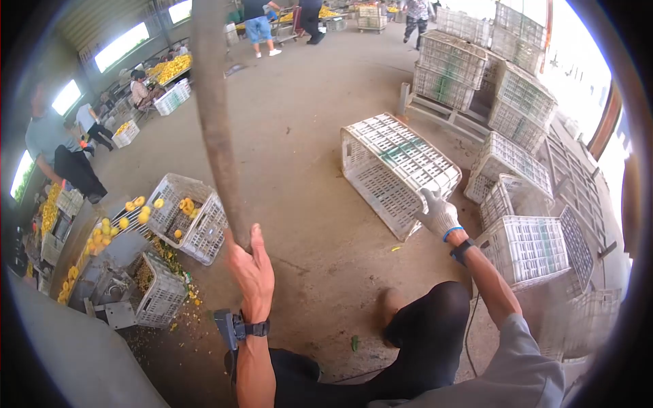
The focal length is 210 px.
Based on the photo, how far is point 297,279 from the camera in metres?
0.909

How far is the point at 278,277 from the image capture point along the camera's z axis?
3.061ft

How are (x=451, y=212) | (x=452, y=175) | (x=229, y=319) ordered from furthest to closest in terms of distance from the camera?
(x=452, y=175), (x=451, y=212), (x=229, y=319)

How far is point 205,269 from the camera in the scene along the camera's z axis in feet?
3.327

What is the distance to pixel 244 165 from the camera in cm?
138.0

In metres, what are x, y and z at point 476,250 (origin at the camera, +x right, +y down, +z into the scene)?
(0.357, 0.102, 0.370)

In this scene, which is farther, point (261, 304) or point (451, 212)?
point (451, 212)

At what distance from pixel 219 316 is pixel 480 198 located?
1.388m

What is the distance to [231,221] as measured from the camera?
23.8 cm

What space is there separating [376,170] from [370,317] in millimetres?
787

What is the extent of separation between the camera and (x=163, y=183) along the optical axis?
1.069 meters

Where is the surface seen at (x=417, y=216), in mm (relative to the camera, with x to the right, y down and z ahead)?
(279, 32, 551)

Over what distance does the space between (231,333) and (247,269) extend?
4.56 inches

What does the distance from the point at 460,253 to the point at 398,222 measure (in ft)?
1.931

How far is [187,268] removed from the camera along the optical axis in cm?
100.6

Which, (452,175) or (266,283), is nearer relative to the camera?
(266,283)

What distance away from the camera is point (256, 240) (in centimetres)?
30.8

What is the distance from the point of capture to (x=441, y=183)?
0.696 metres

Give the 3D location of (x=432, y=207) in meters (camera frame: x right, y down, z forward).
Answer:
(0.300, 0.005, 0.496)

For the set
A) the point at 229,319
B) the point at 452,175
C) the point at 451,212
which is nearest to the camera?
the point at 229,319

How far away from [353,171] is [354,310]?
2.412ft

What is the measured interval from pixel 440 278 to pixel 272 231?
865 millimetres
